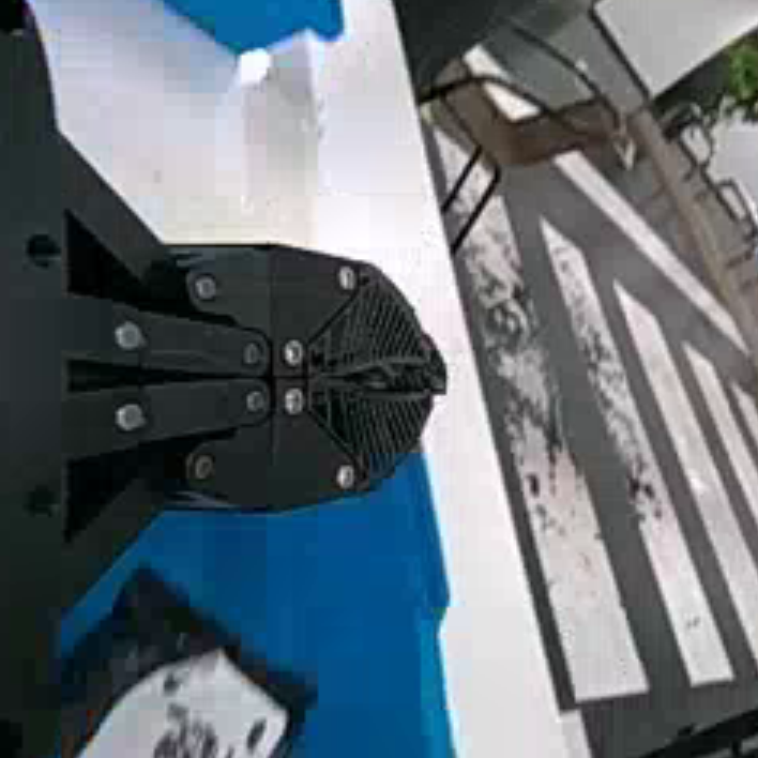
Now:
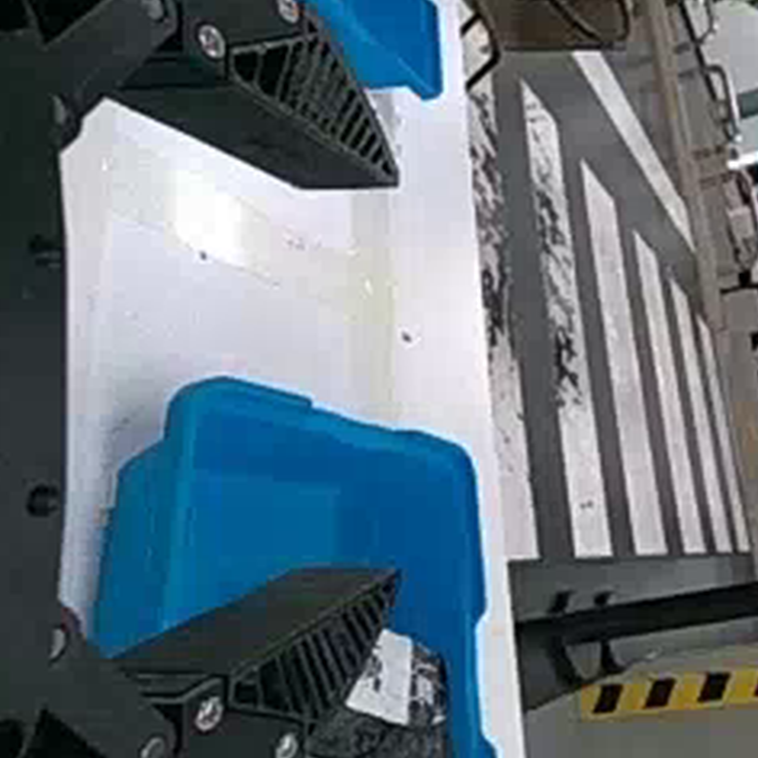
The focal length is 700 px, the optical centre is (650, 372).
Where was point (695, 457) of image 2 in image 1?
out of view
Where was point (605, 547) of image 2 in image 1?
[724, 669]
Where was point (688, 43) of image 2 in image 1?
[694, 170]
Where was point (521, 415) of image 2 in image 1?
[599, 535]
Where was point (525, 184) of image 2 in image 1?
[560, 310]
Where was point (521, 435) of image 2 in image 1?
[603, 556]
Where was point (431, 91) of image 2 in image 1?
[333, 29]
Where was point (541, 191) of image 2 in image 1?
[577, 314]
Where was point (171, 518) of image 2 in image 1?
out of view
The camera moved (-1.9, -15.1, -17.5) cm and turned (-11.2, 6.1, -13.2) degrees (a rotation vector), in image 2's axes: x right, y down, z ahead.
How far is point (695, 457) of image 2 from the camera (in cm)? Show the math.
Same point in image 1: out of view, so can't triangulate
Estimated depth ≈ 510.8 cm
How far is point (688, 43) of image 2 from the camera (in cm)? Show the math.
Same point in image 1: (694, 170)
Lens distortion: small
Without the rotation = (694, 170) rotated by (11.2, -6.1, 13.2) degrees = (685, 22)
Shift in y = 22 - 43 = -21 px
Pixels from centre = 22 - 372 = -350 px
Depth = (focal length · move down - pixels from centre · move ahead) / shift = (700 · (-15.1) - (-350) · (-17.5)) / (-21) = (-10570 - 6125) / (-21) = -16695 / (-21) = 795.0 cm
